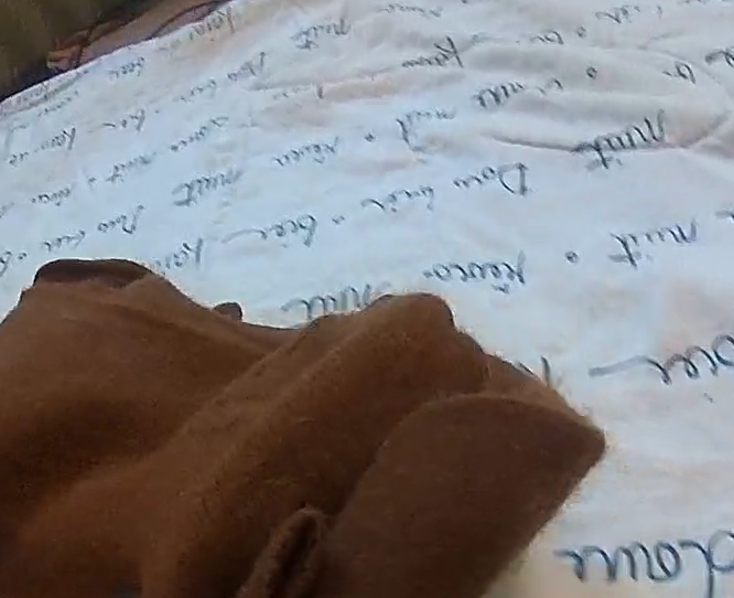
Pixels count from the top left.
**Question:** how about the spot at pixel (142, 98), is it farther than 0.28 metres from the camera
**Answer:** yes

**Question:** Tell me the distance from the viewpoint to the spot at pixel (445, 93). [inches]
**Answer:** 17 inches

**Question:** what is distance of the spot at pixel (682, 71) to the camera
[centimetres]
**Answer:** 35 centimetres

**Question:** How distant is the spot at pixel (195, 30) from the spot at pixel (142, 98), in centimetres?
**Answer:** 7 centimetres

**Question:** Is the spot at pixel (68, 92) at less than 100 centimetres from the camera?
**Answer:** yes

